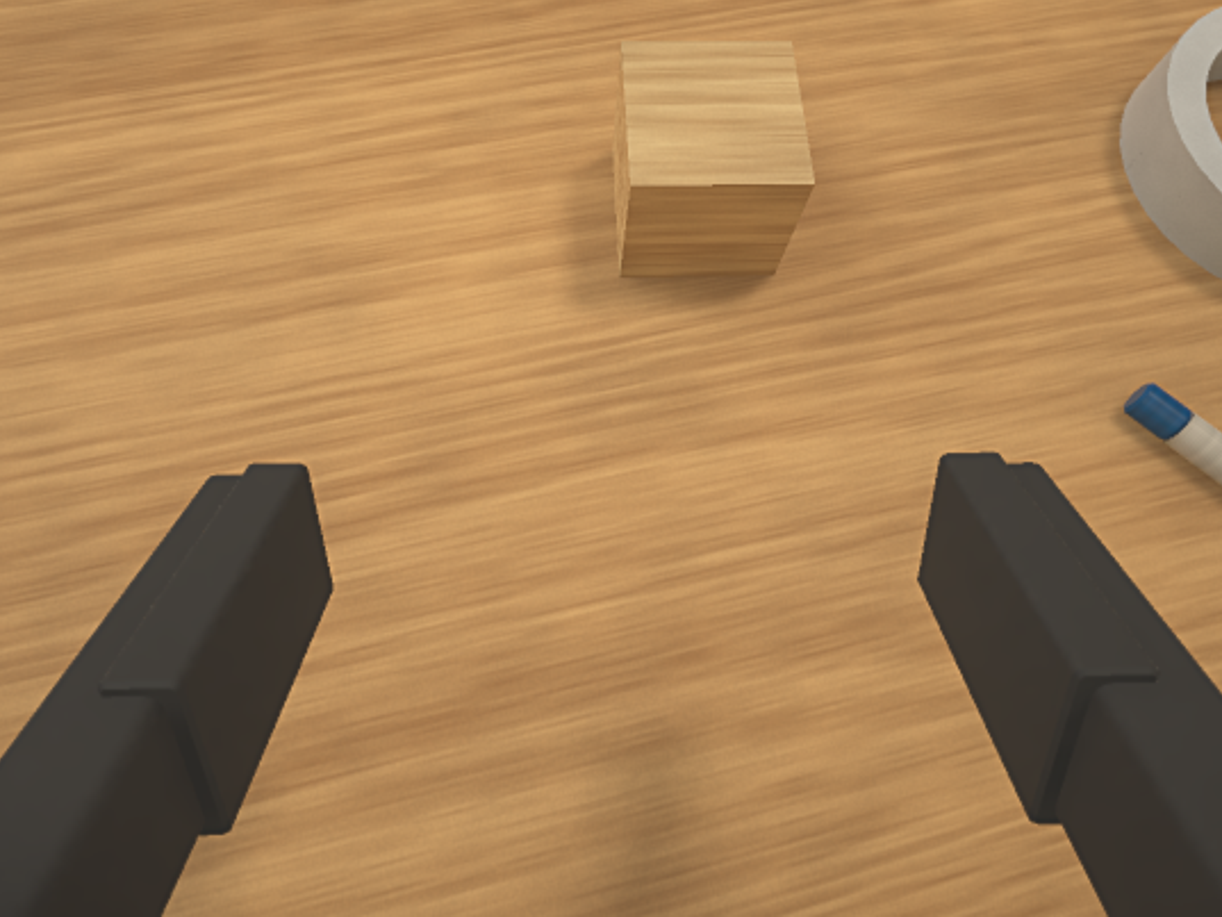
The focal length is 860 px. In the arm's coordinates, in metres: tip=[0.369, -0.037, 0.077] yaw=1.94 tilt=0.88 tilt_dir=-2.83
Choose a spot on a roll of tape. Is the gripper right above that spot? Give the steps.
Roll of tape: at (1202, 171)
Spot straight below the gripper: (599, 617)
Offset right in the picture ≈ 0.172 m
Offset up in the picture ≈ 0.119 m
Picture right, in the arm's axes = (cos(yaw), sin(yaw)) = (cos(1.94), sin(1.94)) = (-0.361, 0.933)
Picture up, in the arm's axes = (-sin(yaw), cos(yaw)) = (-0.933, -0.361)
Move = offset right × picture right + offset up × picture up = 0.172 × (-0.361, 0.933) + 0.119 × (-0.933, -0.361) = (-0.173, 0.118) m
Target = tip + move = (0.369, -0.037) + (-0.173, 0.118) = (0.196, 0.081) m
Length of the move = √((-0.173)² + 0.118²) = 0.209 m
Lined up (within 0.02 m)? 0.209 ≥ 0.02, so no
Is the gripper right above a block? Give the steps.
Block: at (708, 158)
Spot straight below the gripper: (599, 617)
Offset right in the picture ≈ 0.026 m
Offset up in the picture ≈ 0.104 m
Picture right, in the arm's axes = (cos(yaw), sin(yaw)) = (cos(1.94), sin(1.94)) = (-0.361, 0.933)
Picture up, in the arm's axes = (-sin(yaw), cos(yaw)) = (-0.933, -0.361)
Move = offset right × picture right + offset up × picture up = 0.026 × (-0.361, 0.933) + 0.104 × (-0.933, -0.361) = (-0.106, -0.013) m
Target = tip + move = (0.369, -0.037) + (-0.106, -0.013) = (0.263, -0.050) m
Length of the move = √((-0.106)² + (-0.013)²) = 0.107 m
Lined up (within 0.02 m)? 0.107 ≥ 0.02, so no
